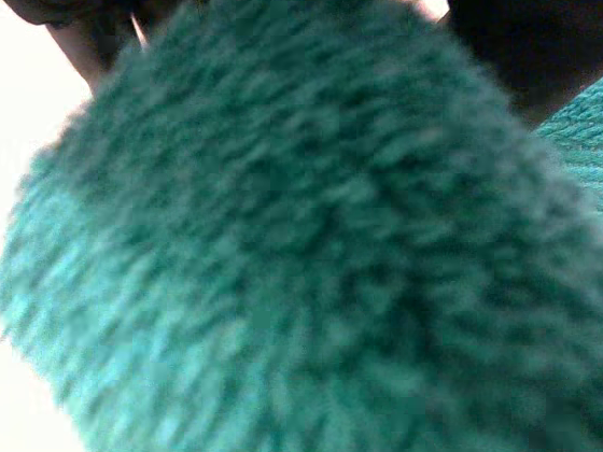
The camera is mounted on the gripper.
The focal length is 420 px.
Tell me the distance between the camera and the spot at pixel (9, 117). Use metres. About 0.483 meters.
What's the depth to the spot at pixel (1, 137), in metres? About 0.479 meters.
What depth would a depth sensor at the camera report for the spot at pixel (23, 86), in metres? About 0.491 meters.
Distance between the spot at pixel (10, 73) and the spot at pixel (22, 129) please
Use metres. About 0.065 meters.
Along the viewing direction, how far away is the spot at pixel (10, 73), in metres? About 0.487 meters.
